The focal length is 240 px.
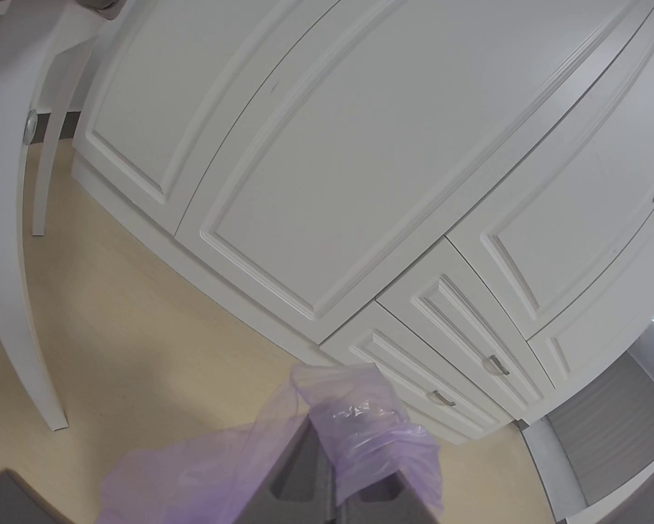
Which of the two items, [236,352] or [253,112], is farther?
[236,352]

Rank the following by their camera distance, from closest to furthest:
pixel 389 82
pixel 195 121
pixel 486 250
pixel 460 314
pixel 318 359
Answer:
pixel 389 82 → pixel 195 121 → pixel 486 250 → pixel 460 314 → pixel 318 359

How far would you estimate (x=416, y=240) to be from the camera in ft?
1.363

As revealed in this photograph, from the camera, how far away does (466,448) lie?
754mm

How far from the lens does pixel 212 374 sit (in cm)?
39.3

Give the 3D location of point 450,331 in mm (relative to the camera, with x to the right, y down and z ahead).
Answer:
(277, 151, 481)

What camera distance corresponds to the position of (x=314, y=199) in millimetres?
407

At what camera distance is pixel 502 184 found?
35.6cm

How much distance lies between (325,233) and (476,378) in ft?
1.844

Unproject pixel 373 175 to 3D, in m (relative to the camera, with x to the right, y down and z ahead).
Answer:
(0.075, -0.144, 0.381)

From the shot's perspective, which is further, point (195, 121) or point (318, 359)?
point (318, 359)

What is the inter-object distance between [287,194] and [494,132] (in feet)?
1.219

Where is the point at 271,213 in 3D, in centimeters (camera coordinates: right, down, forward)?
(-9.9, -8.8, 42.3)

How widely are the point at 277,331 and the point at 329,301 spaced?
0.157 meters

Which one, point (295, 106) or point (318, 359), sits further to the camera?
point (318, 359)

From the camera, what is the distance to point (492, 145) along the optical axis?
13.12 inches

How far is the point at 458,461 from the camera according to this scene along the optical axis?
0.648 m

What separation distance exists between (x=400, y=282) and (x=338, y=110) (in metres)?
0.322

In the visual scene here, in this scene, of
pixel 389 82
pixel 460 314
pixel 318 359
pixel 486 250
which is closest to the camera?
pixel 389 82

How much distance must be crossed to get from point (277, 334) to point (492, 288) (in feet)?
1.620

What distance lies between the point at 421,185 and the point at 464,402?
642mm

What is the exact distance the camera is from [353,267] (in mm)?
449

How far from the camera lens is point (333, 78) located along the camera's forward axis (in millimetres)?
325
